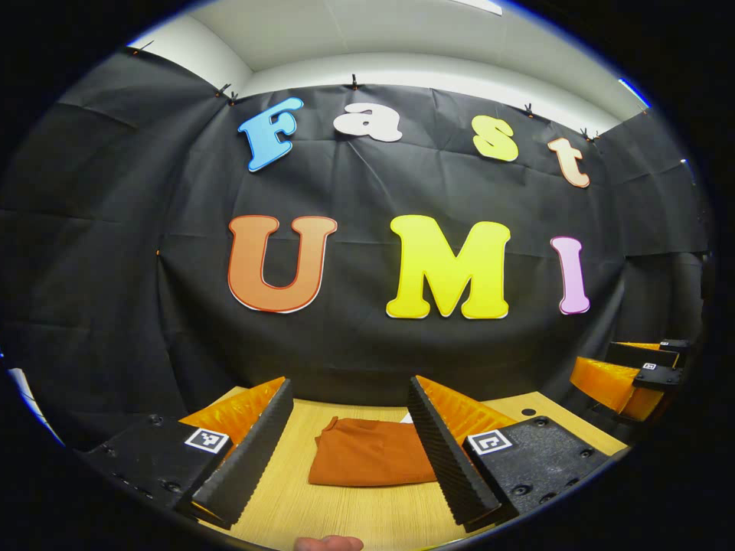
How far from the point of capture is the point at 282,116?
22.85 inches

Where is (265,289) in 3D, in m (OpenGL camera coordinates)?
(-0.249, -0.039, -0.561)

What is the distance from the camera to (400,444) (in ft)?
1.462

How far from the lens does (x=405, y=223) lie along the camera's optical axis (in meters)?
0.565

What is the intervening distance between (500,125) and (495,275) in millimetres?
600

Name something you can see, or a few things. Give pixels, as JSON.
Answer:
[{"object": "table", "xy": [329, 513]}]

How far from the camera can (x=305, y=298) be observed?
56.2 centimetres

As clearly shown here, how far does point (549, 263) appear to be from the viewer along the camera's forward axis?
560 millimetres

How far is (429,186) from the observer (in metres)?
0.577

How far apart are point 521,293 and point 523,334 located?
0.429ft

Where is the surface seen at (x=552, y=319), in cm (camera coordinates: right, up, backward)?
(54.6, -14.2, -55.9)

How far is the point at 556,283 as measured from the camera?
1.838ft

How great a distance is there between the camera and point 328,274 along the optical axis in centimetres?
56.3

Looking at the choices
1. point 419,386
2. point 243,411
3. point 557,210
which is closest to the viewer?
point 243,411

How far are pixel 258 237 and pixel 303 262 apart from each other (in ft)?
0.471

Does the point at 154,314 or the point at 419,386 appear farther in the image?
the point at 154,314

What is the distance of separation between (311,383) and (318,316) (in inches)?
8.40

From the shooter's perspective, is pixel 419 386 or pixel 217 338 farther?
pixel 217 338
